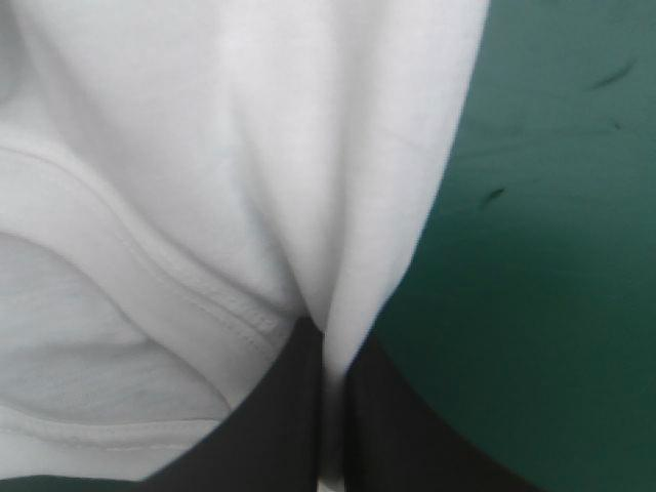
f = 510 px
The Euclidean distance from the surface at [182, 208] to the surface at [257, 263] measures 2 cm.
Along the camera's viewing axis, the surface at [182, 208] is 11 cm out.
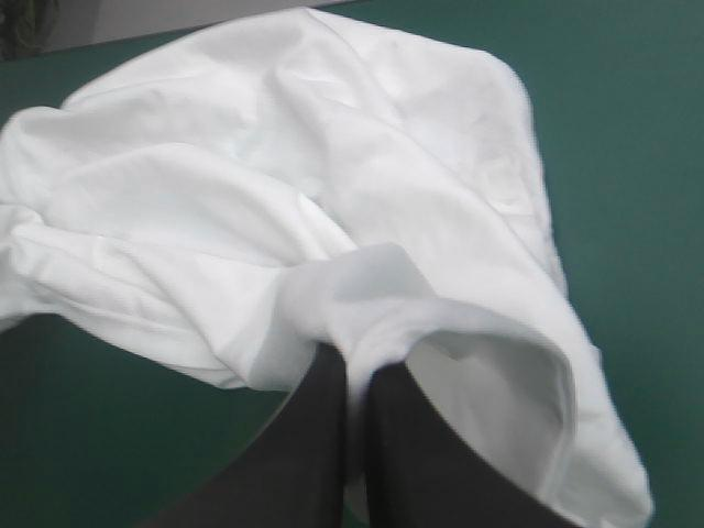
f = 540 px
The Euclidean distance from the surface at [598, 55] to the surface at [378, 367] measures 24 cm.
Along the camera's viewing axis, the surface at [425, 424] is 8 cm out.
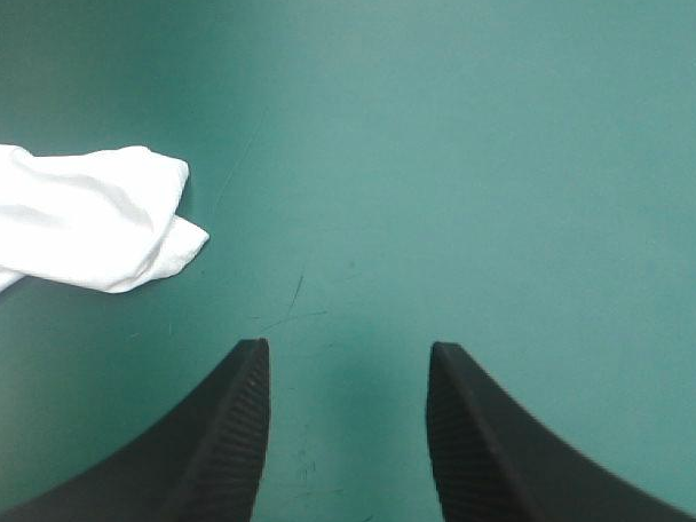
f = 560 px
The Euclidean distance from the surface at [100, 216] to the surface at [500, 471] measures 36 cm.
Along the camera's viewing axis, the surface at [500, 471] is 8 cm out.
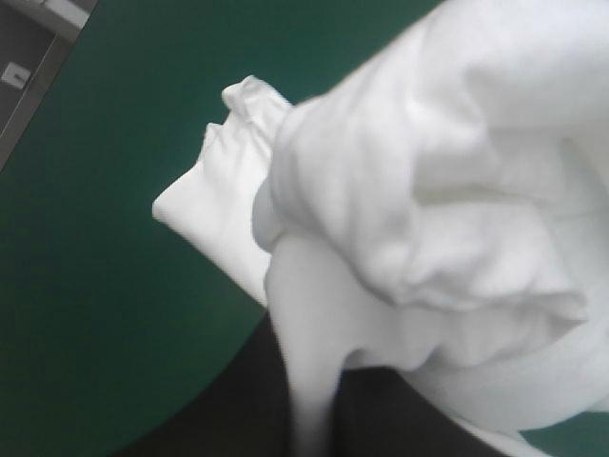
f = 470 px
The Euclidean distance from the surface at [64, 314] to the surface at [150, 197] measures 15 cm.
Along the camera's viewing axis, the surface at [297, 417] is 9 cm out.
